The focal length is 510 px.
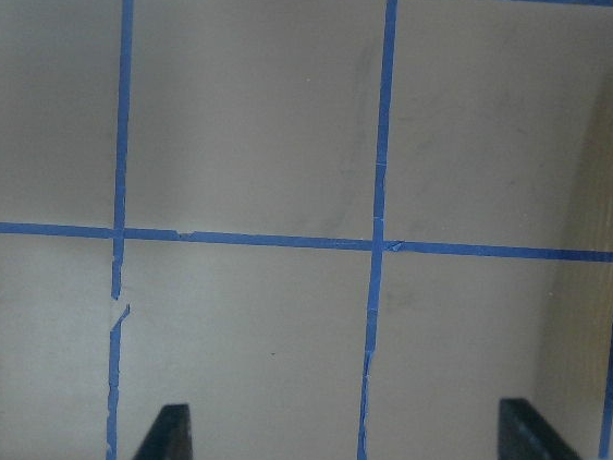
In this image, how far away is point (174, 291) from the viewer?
47.9 cm

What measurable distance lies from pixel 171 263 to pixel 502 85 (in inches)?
13.80

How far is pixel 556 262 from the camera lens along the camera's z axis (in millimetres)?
482

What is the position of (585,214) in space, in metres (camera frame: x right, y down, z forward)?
(0.264, -0.015, 0.479)

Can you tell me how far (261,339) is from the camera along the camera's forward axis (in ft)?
1.59

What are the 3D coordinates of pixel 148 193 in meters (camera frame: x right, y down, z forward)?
(-0.148, -0.034, 0.472)

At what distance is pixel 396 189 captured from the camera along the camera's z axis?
47.5cm

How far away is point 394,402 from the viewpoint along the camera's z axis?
1.608 ft

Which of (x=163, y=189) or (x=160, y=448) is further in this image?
(x=163, y=189)

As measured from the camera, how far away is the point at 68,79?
464mm

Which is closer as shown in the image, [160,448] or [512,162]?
[160,448]

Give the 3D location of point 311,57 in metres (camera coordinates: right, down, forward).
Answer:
(0.005, -0.159, 0.466)

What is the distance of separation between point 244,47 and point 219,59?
0.084ft

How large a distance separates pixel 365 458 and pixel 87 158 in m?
0.39

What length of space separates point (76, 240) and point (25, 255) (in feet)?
0.17

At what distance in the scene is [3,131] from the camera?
46.7cm

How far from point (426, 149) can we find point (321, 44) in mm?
137

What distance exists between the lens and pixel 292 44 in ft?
1.52

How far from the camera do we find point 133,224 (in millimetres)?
474

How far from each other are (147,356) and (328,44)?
1.115ft
